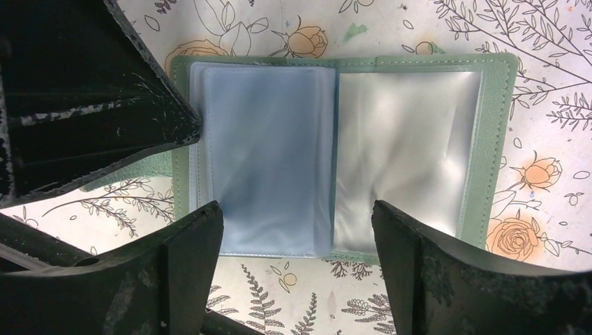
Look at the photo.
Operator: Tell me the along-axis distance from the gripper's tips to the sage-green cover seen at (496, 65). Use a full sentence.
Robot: In the pointing direction, the distance still to close between the jaws and the sage-green cover seen at (496, 65) is 53mm.
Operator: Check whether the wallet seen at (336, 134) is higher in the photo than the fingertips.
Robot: Yes.
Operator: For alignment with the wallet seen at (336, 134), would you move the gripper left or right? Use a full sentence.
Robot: With respect to the fingers, the wallet seen at (336, 134) is located on the right.
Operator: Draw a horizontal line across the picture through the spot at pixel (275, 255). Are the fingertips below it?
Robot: No.
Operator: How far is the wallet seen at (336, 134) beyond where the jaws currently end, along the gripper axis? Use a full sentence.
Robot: The wallet seen at (336, 134) lies ahead of the gripper tips, along the gripper axis, by 28mm.
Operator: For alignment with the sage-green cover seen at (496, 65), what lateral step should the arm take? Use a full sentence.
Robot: The side offset from the fingertips to the sage-green cover seen at (496, 65) works out to 99mm right.
